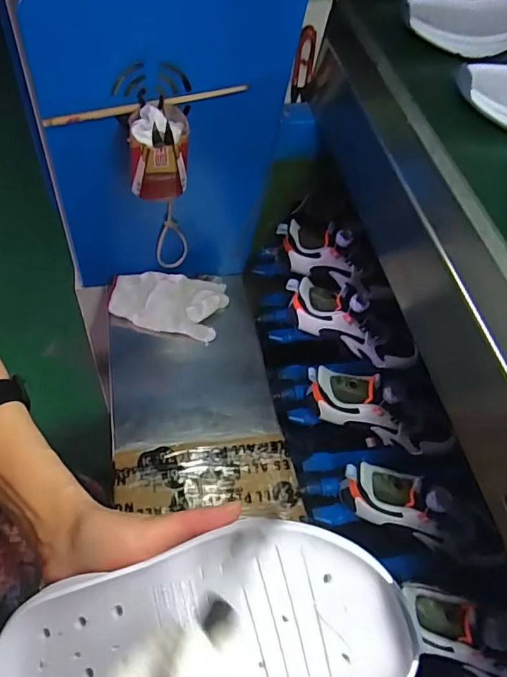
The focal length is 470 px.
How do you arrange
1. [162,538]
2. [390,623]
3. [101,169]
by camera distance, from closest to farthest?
[390,623] → [162,538] → [101,169]

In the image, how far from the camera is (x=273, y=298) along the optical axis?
847 mm

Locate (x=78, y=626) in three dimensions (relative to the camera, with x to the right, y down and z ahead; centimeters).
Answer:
(-10.4, 16.5, 27.3)

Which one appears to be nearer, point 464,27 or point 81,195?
point 464,27

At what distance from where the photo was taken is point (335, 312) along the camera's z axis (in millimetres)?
751

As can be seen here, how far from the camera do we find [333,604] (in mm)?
264

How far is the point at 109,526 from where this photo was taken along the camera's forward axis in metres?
0.29

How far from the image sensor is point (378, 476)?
2.111ft

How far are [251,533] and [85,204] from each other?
59.0 centimetres

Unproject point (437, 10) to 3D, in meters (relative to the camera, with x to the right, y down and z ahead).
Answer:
(0.196, -0.362, 0.536)

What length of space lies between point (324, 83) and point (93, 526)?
0.54 meters

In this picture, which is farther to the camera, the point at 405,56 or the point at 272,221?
the point at 272,221

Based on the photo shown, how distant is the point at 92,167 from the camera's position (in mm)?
649

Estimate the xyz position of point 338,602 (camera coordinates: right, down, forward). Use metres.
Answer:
(0.039, 0.133, 0.263)

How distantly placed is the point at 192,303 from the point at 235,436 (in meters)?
0.21

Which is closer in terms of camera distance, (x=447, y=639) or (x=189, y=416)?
(x=447, y=639)

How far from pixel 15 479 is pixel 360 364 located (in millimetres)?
600

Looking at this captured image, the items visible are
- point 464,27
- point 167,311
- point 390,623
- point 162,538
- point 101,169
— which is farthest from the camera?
point 167,311

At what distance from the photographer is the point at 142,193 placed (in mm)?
522

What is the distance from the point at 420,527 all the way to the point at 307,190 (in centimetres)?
47.5

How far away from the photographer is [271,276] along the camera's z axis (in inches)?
34.23

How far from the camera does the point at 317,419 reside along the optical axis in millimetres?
744

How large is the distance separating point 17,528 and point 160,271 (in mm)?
452
